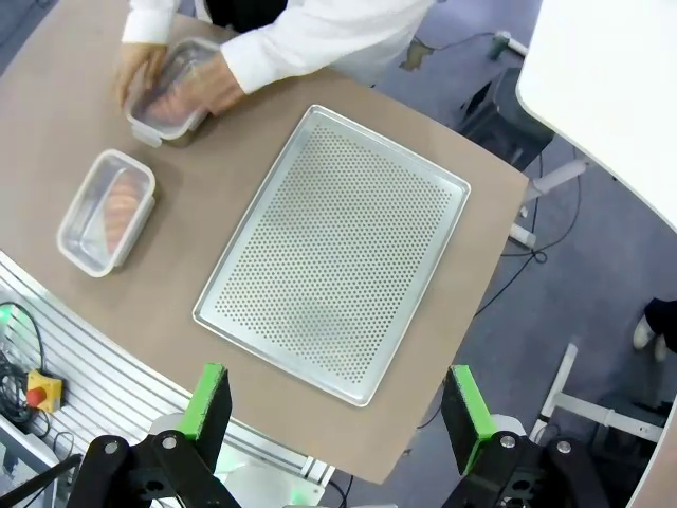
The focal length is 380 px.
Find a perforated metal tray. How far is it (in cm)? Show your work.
Position in the image: (315, 286)
Endpoints: (276, 364), (393, 143)
Apparent size = sqrt((393 - 276)**2 + (364 - 143)**2) = 250 px
Physical size ~ 40.7 cm
Depth = focal length * physical size / apparent size = 380 * 40.7 / 250 = 61.9 cm
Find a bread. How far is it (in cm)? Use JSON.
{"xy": [123, 200], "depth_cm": 54.7}
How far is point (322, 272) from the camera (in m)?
0.594
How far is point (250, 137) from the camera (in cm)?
61.0
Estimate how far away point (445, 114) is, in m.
1.593
